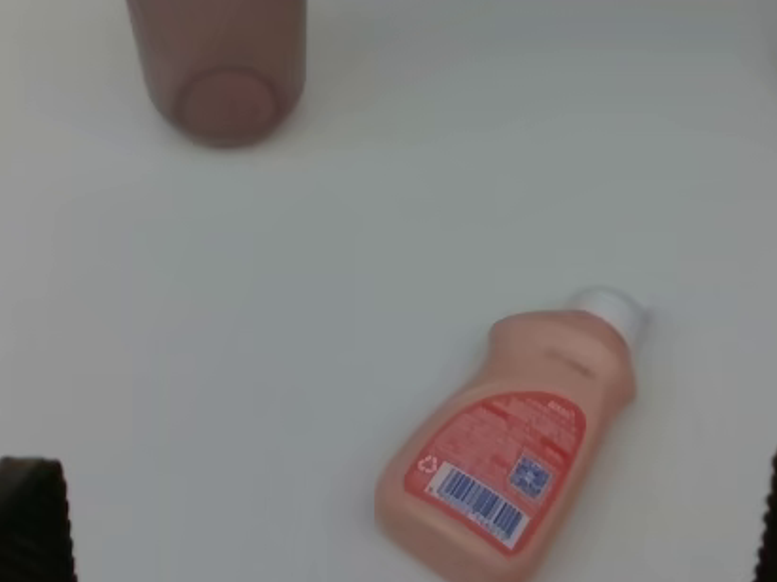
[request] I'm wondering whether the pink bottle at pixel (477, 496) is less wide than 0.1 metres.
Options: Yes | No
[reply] Yes
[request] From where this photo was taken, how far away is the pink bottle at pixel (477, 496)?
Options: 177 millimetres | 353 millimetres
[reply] 353 millimetres
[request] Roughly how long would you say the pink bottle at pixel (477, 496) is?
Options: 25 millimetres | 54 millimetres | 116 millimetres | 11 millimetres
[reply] 116 millimetres
